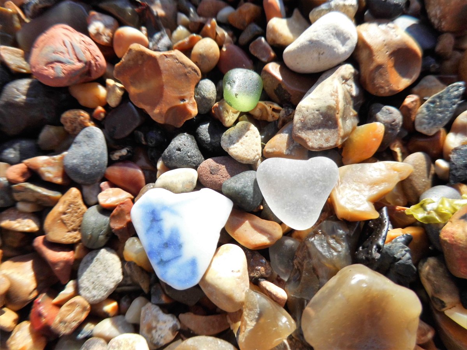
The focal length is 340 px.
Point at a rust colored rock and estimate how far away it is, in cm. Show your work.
Pixel: (159, 83)
Opposite edges: (124, 55), (196, 114)
Span in pixels = √((196 − 124)² + (114 − 55)²) = 93 px
Actual span ≈ 2.5 cm
Depth = focal length × actual span / span in pixels = 340 × 2.5 / 93 = 9.1 cm
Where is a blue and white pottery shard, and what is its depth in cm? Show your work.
Pixel: (180, 232)
Opposite edges: (171, 285), (186, 193)
Span in pixels = √((186 − 171)² + (285 − 193)²) = 93 px
Actual span ≈ 2.3 cm
Depth = focal length × actual span / span in pixels = 340 × 2.3 / 93 = 8.4 cm
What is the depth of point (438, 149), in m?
0.091
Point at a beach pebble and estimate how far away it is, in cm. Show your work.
Pixel: (322, 44)
Opposite edges: (288, 67), (354, 25)
Span in pixels = √((354 − 288)² + (67 − 25)²) = 78 px
Actual span ≈ 2.0 cm
Depth = focal length × actual span / span in pixels = 340 × 2.0 / 78 = 8.7 cm
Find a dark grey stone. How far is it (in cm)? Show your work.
Pixel: (86, 156)
Opposite edges: (81, 184), (94, 126)
Span in pixels = √((94 − 81)² + (184 − 126)²) = 59 px
Actual span ≈ 1.6 cm
Depth = focal length × actual span / span in pixels = 340 × 1.6 / 59 = 9.2 cm
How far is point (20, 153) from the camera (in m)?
0.094
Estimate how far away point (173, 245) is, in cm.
8.5
